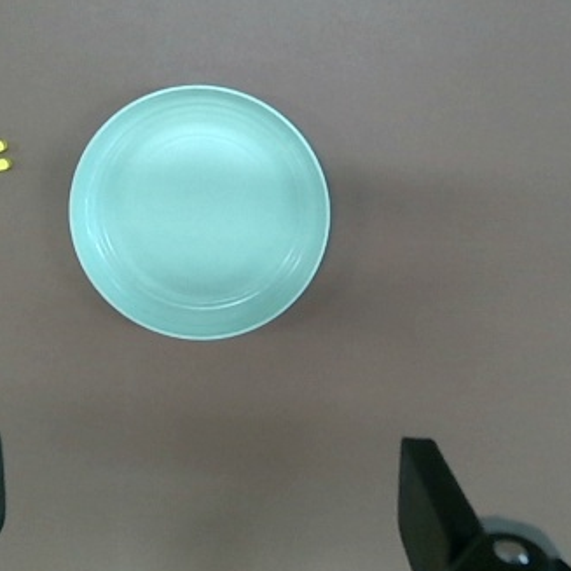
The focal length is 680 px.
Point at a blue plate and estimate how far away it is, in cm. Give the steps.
Pixel: (199, 196)
Endpoints: (70, 213), (329, 213)
Size in the image = 329 - 70 = 259 px
Actual size ≈ 19.7 cm
Depth = focal length * actual size / size in the image = 680 * 19.7 / 259 = 51.7 cm
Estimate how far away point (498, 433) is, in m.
0.573
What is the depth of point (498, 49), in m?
0.510
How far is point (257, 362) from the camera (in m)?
0.563
